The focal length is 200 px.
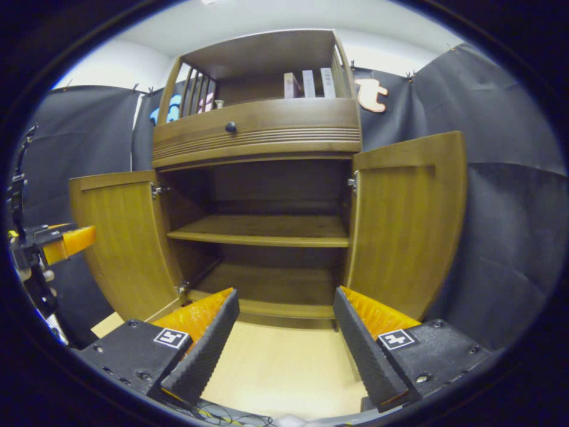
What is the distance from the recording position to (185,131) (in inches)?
16.31

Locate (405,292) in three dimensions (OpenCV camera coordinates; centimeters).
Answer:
(14.2, 10.4, 17.3)

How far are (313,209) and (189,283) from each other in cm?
61.9

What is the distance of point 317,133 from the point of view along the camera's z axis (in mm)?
371

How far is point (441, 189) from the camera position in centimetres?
12.2

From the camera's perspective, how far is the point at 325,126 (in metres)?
0.365

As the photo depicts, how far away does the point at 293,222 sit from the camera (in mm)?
635

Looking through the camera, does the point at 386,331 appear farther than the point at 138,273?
No

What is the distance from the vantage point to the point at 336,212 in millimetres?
754

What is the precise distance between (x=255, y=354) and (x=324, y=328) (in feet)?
0.833

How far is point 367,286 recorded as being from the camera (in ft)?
1.004

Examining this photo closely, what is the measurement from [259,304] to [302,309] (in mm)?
151

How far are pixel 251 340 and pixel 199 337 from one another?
55.7 centimetres

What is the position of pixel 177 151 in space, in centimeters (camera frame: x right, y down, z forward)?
(-28.5, -18.9, 42.4)

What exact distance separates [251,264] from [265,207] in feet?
1.093

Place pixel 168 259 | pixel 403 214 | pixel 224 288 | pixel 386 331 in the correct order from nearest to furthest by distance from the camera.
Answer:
pixel 386 331 < pixel 403 214 < pixel 168 259 < pixel 224 288

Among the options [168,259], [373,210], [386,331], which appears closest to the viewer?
[386,331]

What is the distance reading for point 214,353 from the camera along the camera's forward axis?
0.248 ft

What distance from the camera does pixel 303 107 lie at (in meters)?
0.365

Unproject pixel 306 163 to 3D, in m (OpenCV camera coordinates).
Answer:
(0.093, -0.238, 0.768)

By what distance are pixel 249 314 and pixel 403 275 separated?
2.047ft

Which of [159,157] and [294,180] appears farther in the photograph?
[294,180]
